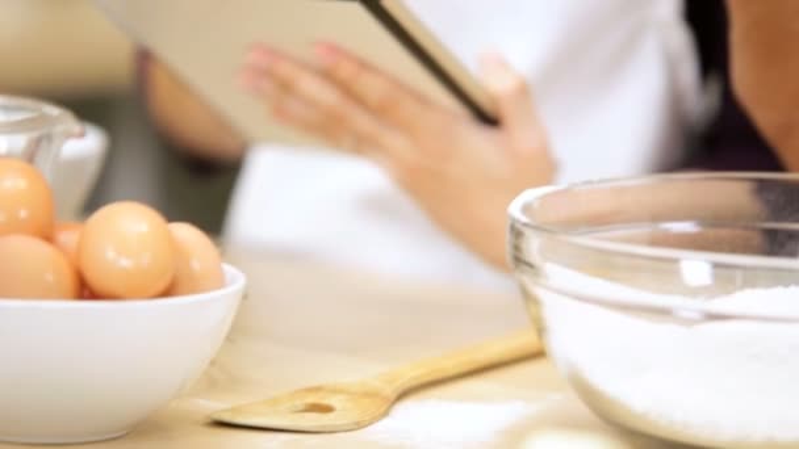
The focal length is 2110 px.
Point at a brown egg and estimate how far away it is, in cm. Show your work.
Location: (126, 252)
Endpoints: (92, 214), (163, 292)
Span in pixels = sqrt((163 - 92)^2 + (292 - 214)^2) = 105 px
Real span: about 5.0 cm
Depth = focal length * real span / span in pixels = 2110 * 5.0 / 105 = 100.5 cm
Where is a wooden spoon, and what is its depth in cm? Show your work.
Location: (373, 391)
Endpoints: (216, 420), (539, 344)
Span in pixels = sqrt((539 - 216)^2 + (420 - 344)^2) = 332 px
Real span: about 17.4 cm
Depth = focal length * real span / span in pixels = 2110 * 17.4 / 332 = 110.6 cm
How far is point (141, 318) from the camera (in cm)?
99.7
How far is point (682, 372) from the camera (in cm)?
100.6
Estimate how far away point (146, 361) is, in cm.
101.0
